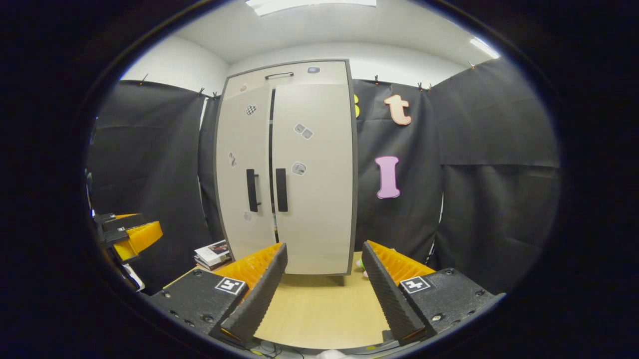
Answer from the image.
pixel column 413, row 174 distance from the cabinet seen at column 309, row 164 = 838 mm
pixel column 311, row 238 distance from pixel column 221, row 203 = 366 mm
pixel column 303, row 123 distance from pixel column 284, row 101 = 113 mm
pixel column 284, row 173 distance from pixel column 279, row 80 = 408 mm
distance from camera to pixel column 284, row 173 = 446 mm
